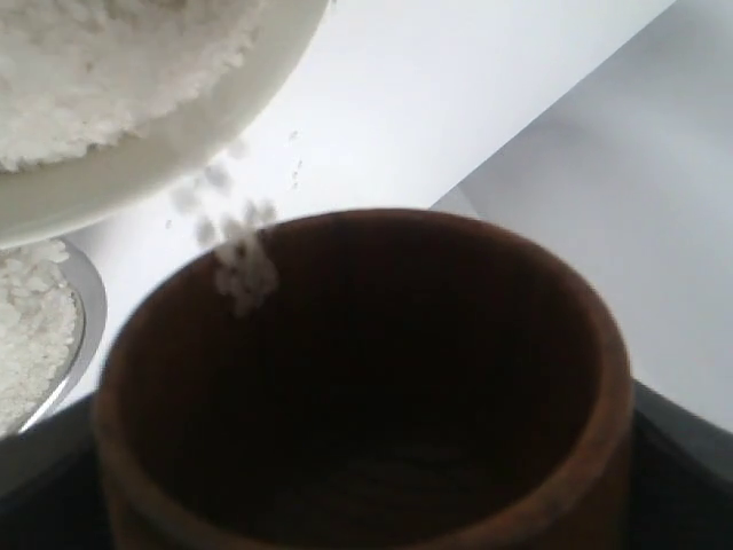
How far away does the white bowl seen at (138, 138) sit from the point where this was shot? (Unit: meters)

about 0.145 m

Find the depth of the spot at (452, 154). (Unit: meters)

about 0.428 m

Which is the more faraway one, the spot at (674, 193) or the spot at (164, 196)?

the spot at (674, 193)

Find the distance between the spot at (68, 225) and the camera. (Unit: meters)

about 0.140 m

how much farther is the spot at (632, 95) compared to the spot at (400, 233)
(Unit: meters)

about 0.446 m

